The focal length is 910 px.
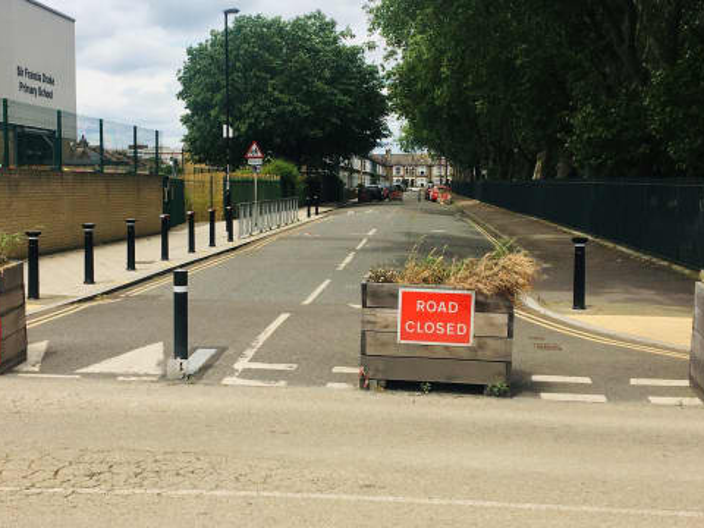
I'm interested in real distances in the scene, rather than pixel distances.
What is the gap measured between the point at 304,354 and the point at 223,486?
429 centimetres

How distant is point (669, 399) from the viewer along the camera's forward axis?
781 cm

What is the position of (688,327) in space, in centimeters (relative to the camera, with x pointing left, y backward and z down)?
(-413, -1135, 78)

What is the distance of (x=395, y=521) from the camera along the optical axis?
15.3 feet

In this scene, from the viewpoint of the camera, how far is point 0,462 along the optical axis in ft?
18.1

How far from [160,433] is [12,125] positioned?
15539 mm

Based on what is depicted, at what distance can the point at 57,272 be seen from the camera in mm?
17195

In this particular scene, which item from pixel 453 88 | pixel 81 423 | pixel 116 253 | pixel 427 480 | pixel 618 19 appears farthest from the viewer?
pixel 453 88

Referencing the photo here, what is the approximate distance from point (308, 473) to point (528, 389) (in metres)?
3.22

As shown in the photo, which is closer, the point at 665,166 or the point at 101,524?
the point at 101,524

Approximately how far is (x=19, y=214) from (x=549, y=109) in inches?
880

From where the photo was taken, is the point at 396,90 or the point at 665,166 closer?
the point at 665,166

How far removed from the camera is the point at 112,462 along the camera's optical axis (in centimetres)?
559

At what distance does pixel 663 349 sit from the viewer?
10098mm

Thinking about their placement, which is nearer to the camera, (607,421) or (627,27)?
(607,421)

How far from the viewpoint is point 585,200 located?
2869 centimetres

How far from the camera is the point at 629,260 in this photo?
66.7 ft

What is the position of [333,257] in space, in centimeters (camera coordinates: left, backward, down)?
(44, -2142, -15)

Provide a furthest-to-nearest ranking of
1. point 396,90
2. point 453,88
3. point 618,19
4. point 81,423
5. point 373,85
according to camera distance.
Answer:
1. point 373,85
2. point 396,90
3. point 453,88
4. point 618,19
5. point 81,423

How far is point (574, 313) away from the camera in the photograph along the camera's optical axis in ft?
41.4

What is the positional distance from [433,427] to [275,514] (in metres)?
2.18

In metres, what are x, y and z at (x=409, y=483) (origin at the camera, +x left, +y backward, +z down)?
(-0.33, -5.31, 1.27)

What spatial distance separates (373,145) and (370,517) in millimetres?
61718
